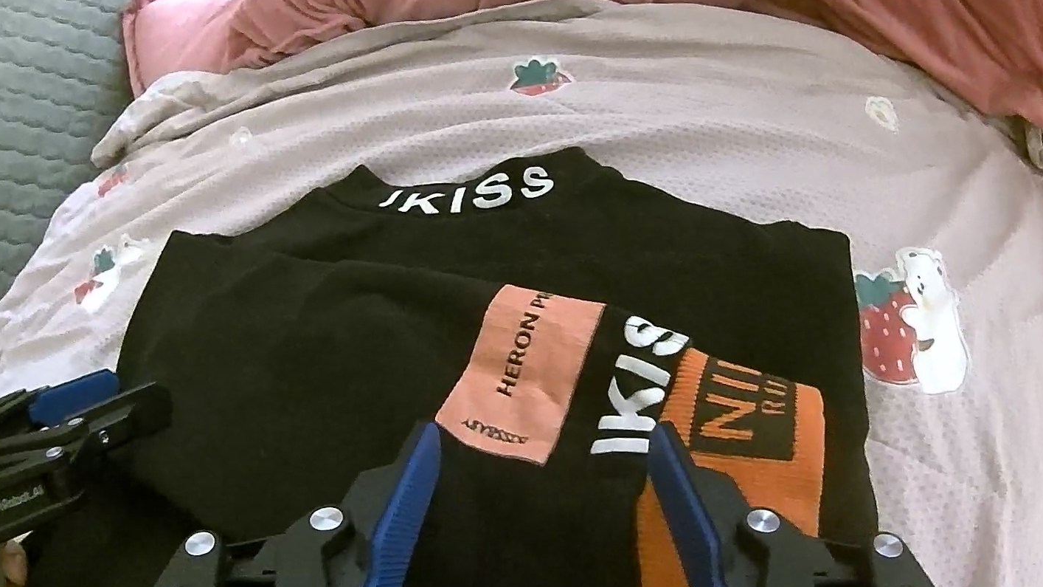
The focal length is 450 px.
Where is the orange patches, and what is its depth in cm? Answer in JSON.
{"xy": [526, 372], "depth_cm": 15.7}
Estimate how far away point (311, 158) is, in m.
0.29
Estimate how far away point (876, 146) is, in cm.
24.1
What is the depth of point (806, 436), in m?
0.11
